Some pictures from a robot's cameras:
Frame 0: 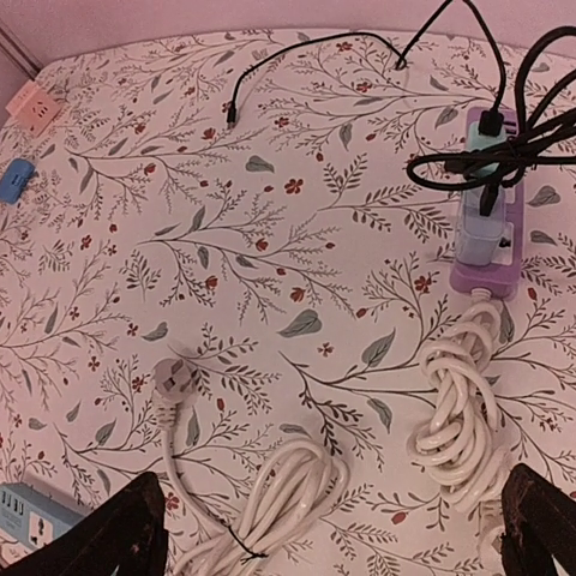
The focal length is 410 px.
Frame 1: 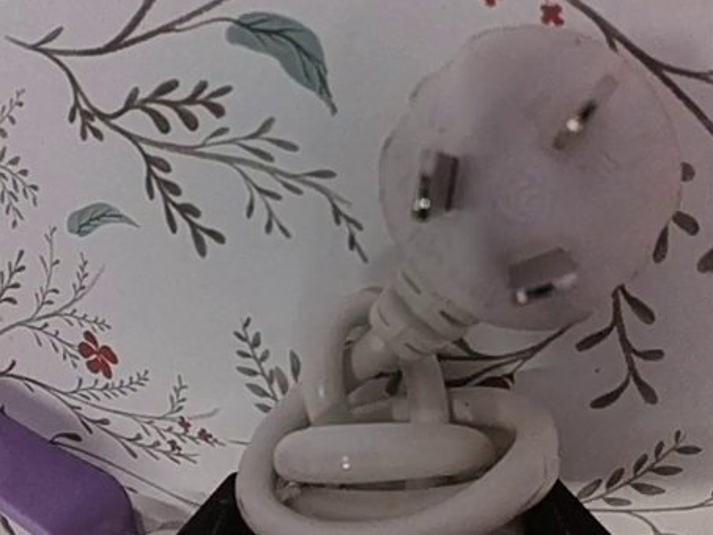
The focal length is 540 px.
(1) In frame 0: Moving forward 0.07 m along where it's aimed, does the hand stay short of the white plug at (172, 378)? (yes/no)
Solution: Yes.
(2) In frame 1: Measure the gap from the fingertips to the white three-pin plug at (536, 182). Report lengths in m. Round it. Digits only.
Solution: 0.07
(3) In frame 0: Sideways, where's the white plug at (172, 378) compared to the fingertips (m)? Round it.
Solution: left 0.12
